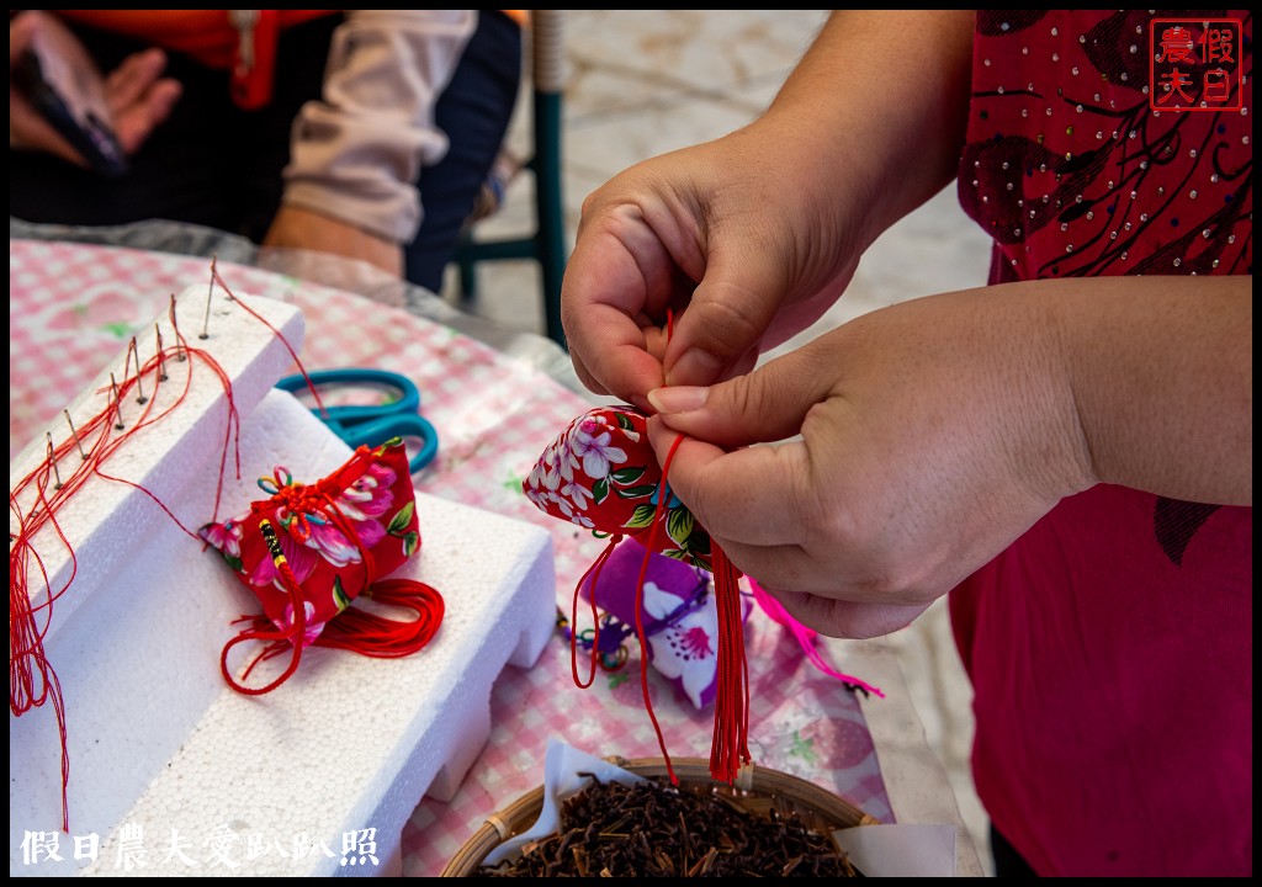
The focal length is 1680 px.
How much distance separates the camera from the white styrofoam block at (x=136, y=569)? Reply in plain English. Depth: 62.6 centimeters.
Width of the pink floral scent bag at (x=329, y=564) please. Reply in plain English. Roughly 8.4 centimeters.
From end to end, how long is the red tassel at (x=727, y=657)? Reply in plain English. Estimated 11.9 centimeters.
